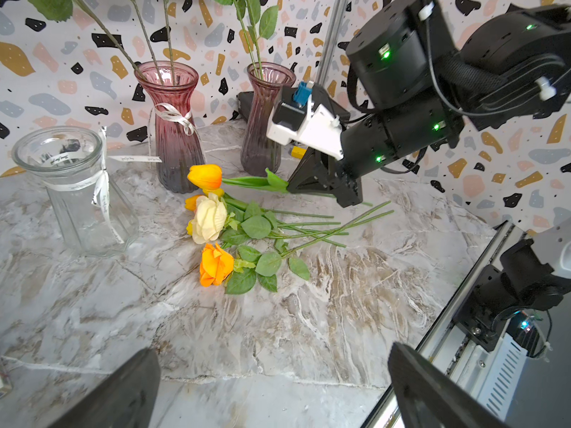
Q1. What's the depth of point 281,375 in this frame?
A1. About 0.340 m.

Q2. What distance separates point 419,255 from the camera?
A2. 0.545 m or so.

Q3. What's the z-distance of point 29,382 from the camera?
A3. That's 0.275 m.

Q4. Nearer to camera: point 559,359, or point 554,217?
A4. That would be point 559,359.

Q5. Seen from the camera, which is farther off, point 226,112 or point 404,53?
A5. Point 226,112, it's more distant.

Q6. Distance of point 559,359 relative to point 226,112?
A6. About 0.939 m apart.

